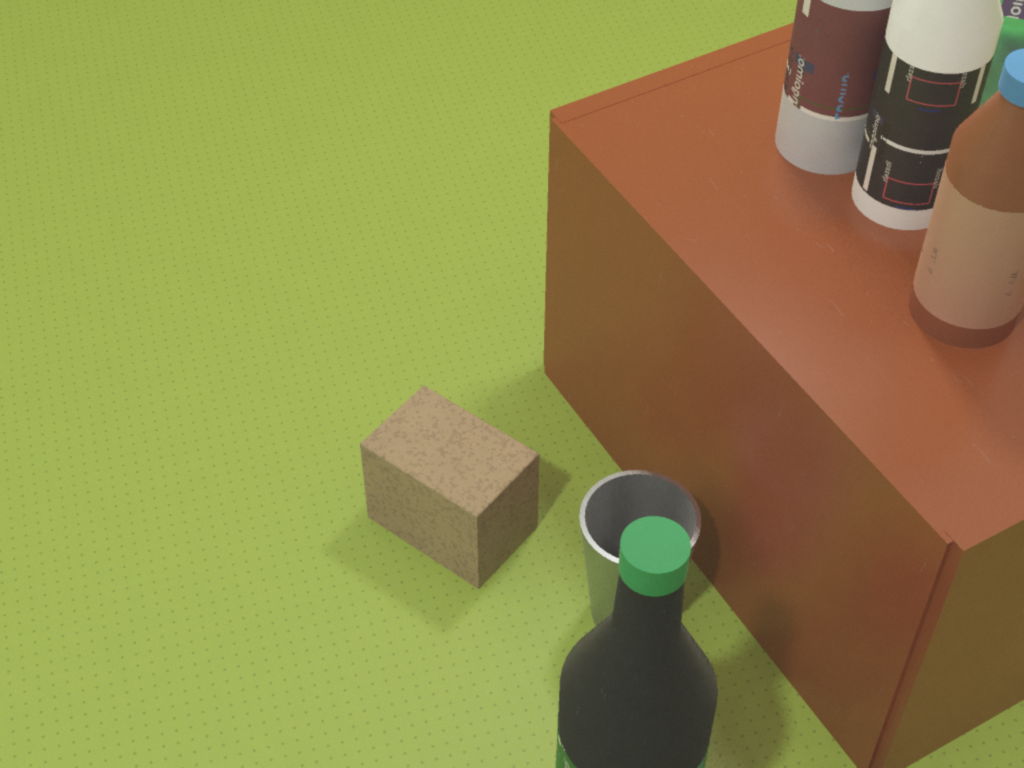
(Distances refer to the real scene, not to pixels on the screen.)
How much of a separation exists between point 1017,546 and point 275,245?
0.66 meters

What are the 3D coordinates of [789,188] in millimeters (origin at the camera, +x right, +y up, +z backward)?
(164, 115, -917)

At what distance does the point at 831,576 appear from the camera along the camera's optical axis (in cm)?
86.0

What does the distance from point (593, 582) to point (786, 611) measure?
116 mm

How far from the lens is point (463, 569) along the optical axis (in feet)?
3.29

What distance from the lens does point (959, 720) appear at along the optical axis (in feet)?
3.00

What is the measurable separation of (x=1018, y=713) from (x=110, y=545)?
58.8 centimetres

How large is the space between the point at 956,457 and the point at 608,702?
220mm

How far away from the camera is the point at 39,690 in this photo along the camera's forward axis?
0.96 meters

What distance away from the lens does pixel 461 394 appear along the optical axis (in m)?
1.12

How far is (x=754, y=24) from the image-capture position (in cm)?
142.2

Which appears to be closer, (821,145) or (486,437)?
(821,145)

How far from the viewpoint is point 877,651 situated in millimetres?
846

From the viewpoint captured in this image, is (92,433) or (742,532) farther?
(92,433)

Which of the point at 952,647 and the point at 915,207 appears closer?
the point at 952,647

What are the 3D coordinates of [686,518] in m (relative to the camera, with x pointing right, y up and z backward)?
(0.106, -0.081, -0.940)

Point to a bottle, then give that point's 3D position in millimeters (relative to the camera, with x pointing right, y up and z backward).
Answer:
(639, 667), at (57, -128, -700)

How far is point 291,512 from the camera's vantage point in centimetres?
104.8
